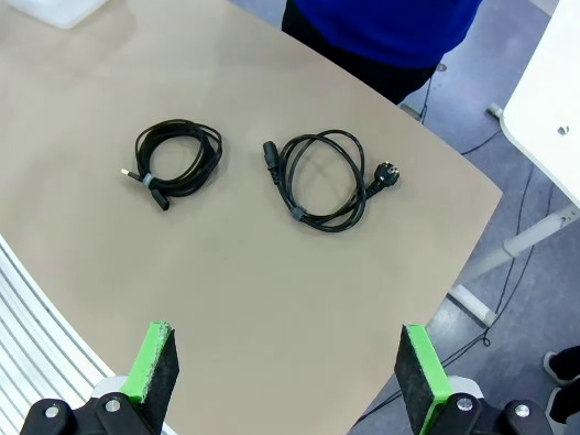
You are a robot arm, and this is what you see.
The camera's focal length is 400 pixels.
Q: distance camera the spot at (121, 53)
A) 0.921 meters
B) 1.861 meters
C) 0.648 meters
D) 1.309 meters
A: C
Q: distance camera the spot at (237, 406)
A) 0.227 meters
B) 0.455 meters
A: B
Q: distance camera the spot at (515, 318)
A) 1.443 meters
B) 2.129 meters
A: A
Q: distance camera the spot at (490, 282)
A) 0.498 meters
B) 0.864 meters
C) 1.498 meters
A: C
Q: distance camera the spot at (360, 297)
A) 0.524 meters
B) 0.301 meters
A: A
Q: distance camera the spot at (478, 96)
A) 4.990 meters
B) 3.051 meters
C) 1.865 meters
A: C
